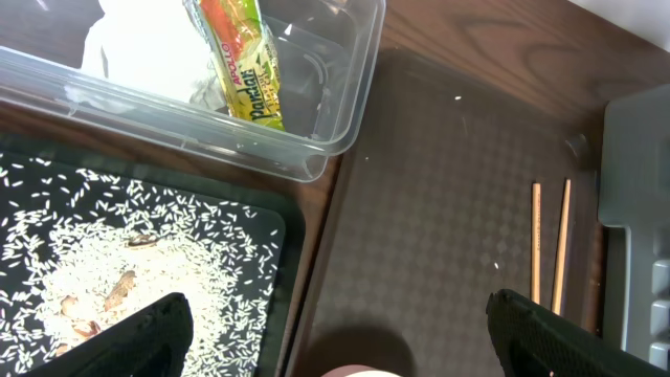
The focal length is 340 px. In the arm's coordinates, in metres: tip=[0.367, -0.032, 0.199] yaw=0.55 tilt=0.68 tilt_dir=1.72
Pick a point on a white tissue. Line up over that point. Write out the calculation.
White tissue: pixel (144, 47)
Where the gripper would land: (263, 264)
Gap right in the image ≈ -0.104 m
Gap up in the image ≈ 0.171 m
Image right, in the arm's axes = (cos(yaw), sin(yaw)) = (cos(0.55), sin(0.55)) = (0.853, 0.523)
Image up, in the arm's axes = (-sin(yaw), cos(yaw)) = (-0.523, 0.853)
Move = gap right × image right + gap up × image up = -0.104 × (0.853, 0.523) + 0.171 × (-0.523, 0.853) = (-0.178, 0.091) m
New position = tip + move = (0.367, -0.032) + (-0.178, 0.091) = (0.189, 0.059) m
Length of the move = √((-0.178)² + 0.091²) = 0.200 m
Lined up already (within 0.02 m)? 0.200 ≥ 0.02, so no
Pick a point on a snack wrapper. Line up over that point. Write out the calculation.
Snack wrapper: pixel (226, 19)
Where the gripper would land: (263, 264)
Gap right in the image ≈ -0.041 m
Gap up in the image ≈ 0.185 m
Image right, in the arm's axes = (cos(yaw), sin(yaw)) = (cos(0.55), sin(0.55)) = (0.853, 0.523)
Image up, in the arm's axes = (-sin(yaw), cos(yaw)) = (-0.523, 0.853)
Move = gap right × image right + gap up × image up = -0.041 × (0.853, 0.523) + 0.185 × (-0.523, 0.853) = (-0.132, 0.136) m
New position = tip + move = (0.367, -0.032) + (-0.132, 0.136) = (0.235, 0.104) m
Length of the move = √((-0.132)² + 0.136²) = 0.190 m
Lined up already (within 0.02 m)? 0.190 ≥ 0.02, so no
